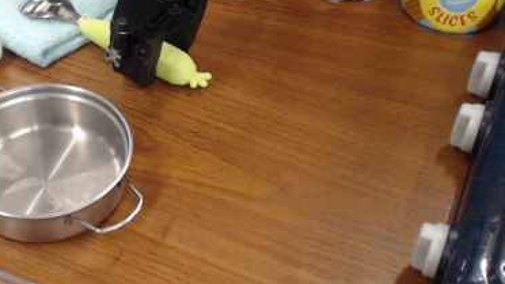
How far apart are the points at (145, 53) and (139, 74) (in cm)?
3.2
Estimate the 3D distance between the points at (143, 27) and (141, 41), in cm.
0.8
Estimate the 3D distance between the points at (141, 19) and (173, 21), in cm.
7.6
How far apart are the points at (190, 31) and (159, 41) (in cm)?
5.5
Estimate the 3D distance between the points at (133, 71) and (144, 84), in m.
0.011
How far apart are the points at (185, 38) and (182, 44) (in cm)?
0.6
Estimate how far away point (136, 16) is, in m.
0.453
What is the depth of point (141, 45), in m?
0.469
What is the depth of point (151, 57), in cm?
47.6
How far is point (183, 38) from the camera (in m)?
0.530
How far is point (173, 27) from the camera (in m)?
0.529
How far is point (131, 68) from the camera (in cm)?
50.2
